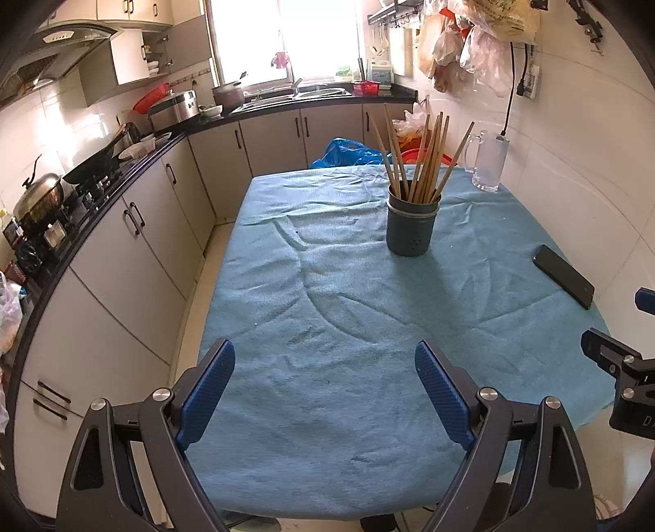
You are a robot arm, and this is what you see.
Find the wrinkled blue cloth and give the pixel. If something is missing from the image, reply absent.

(328, 311)

Answer this for the image: the dark cylindrical holder closer to the camera than the point at (330, 433)? Return a boolean. If something is missing from the image, reply absent.

false

Does the point at (286, 98) lie beyond 1m of the camera? Return a boolean.

true

Point to the table, then give the depth in meters. If something is missing from the image, reply absent.

(287, 471), 0.20m

